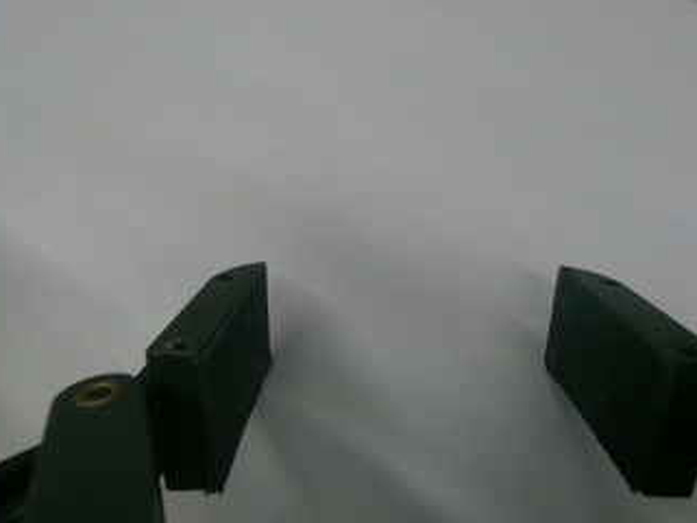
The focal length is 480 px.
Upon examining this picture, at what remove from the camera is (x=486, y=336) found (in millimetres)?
107

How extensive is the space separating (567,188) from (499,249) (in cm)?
3.0

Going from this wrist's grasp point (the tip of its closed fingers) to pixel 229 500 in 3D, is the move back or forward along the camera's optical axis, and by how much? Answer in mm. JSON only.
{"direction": "back", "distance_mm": 21}

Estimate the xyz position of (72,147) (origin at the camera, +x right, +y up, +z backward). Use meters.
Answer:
(-0.081, 0.034, -0.141)

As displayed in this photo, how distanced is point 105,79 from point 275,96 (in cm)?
5.7

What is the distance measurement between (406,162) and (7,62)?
5.49 inches

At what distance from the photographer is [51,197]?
5.17 inches

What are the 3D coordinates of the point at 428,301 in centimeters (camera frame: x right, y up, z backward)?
(1.9, -1.0, -11.2)

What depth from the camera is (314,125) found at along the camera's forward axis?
5.67 inches

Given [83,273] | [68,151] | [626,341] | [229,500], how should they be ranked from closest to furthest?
[626,341] → [229,500] → [83,273] → [68,151]

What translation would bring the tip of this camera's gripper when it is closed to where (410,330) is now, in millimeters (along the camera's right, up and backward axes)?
(2, -9, 3)

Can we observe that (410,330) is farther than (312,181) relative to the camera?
No

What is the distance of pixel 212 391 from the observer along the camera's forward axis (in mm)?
65

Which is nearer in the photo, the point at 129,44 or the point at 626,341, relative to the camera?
the point at 626,341

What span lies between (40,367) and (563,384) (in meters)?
0.11

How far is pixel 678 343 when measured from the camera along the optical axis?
0.205 feet

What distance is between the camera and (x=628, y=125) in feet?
0.46

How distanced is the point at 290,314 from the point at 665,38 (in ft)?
0.54

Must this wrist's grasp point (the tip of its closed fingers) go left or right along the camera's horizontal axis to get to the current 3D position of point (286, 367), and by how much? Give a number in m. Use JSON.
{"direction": "left", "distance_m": 0.026}

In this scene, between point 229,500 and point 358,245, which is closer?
point 229,500

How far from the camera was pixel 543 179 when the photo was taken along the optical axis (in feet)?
0.43

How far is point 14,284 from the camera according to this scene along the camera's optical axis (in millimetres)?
117

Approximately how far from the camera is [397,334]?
4.25 inches

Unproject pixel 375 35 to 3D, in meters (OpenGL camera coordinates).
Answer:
(0.010, 0.080, -0.166)

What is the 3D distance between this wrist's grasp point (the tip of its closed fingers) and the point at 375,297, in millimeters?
6

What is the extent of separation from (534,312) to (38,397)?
0.366 ft

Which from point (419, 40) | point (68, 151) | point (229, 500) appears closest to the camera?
point (229, 500)
